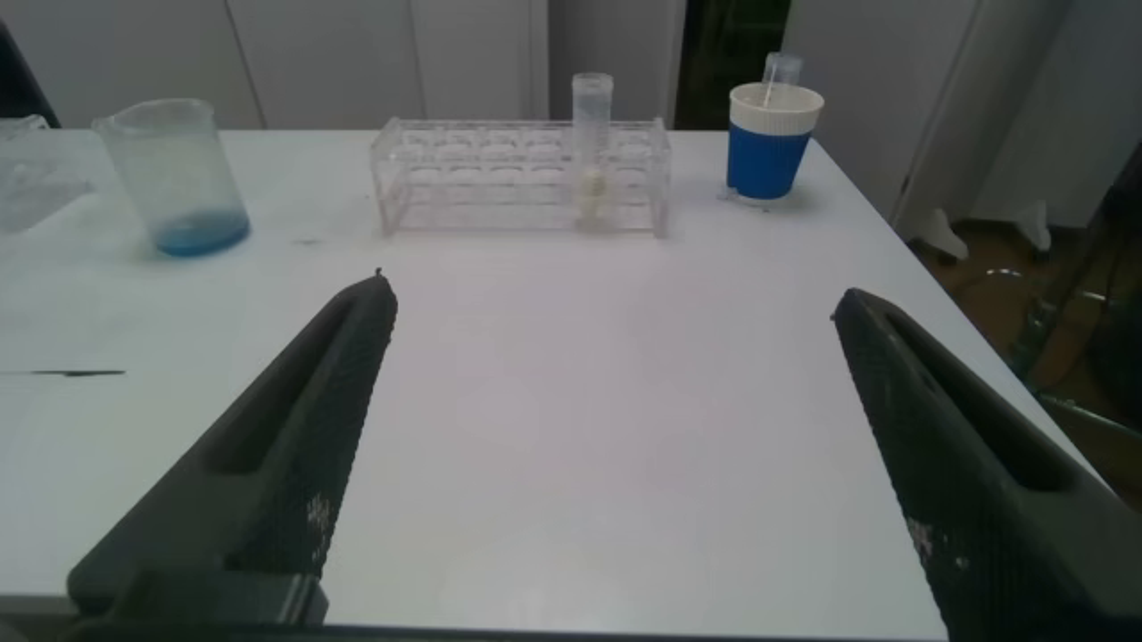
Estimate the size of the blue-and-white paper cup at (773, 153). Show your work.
Actual size: about 9.7 cm
Edges: (772, 197), (777, 83)
Size in pixels = sqrt((777 - 772)^2 + (197 - 83)^2) = 114 px
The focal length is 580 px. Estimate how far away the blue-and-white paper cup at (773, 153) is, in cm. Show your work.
Depth = focal length * actual size / size in pixels = 580 * 9.7 / 114 = 49.4 cm
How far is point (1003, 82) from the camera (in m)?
1.494
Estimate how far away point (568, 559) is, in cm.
26.3
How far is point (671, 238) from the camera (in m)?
0.481
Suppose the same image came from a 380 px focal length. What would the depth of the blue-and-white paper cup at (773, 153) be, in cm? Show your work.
Depth = focal length * actual size / size in pixels = 380 * 9.7 / 114 = 32.3 cm
